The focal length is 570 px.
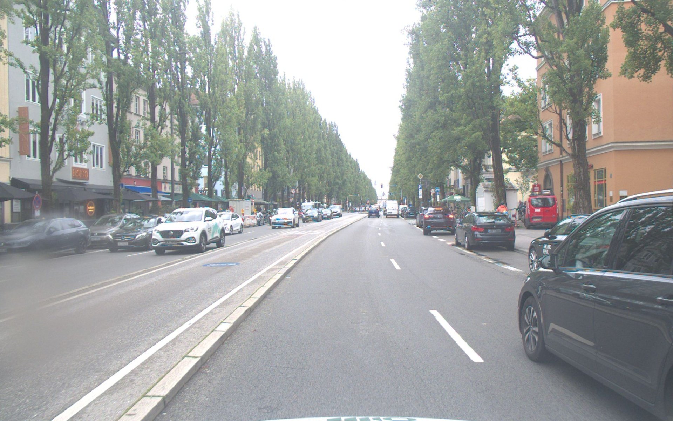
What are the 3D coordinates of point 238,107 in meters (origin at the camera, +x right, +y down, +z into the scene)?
(-12.26, -11.21, 66.88)

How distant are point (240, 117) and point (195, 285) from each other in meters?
57.1

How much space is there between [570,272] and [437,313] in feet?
11.7

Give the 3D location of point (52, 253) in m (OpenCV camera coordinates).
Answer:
(-10.91, 1.68, 21.33)

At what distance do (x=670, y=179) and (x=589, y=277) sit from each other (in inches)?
1366

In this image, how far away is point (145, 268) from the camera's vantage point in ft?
52.5

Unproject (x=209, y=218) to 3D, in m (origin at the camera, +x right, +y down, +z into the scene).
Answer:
(-5.31, 0.44, 22.61)

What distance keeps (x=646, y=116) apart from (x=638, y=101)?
985 millimetres

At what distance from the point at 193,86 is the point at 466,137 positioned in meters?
27.0

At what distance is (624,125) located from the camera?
113 ft

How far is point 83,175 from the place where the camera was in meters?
43.9

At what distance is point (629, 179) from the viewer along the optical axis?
1359 inches

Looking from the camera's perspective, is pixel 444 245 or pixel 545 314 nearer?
pixel 545 314

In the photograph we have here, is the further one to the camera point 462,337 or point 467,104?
point 467,104

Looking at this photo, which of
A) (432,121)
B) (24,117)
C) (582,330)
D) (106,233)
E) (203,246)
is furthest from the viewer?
(432,121)

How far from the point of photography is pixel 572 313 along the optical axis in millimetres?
4908

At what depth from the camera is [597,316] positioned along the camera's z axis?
4.50 metres

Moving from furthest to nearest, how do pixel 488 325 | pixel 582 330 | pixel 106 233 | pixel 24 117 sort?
1. pixel 24 117
2. pixel 106 233
3. pixel 488 325
4. pixel 582 330

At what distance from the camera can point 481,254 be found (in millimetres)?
18850

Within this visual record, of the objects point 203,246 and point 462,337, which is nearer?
point 462,337

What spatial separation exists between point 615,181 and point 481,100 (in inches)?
381

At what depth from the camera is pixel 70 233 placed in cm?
2252

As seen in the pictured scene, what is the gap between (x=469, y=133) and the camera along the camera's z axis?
38172 mm
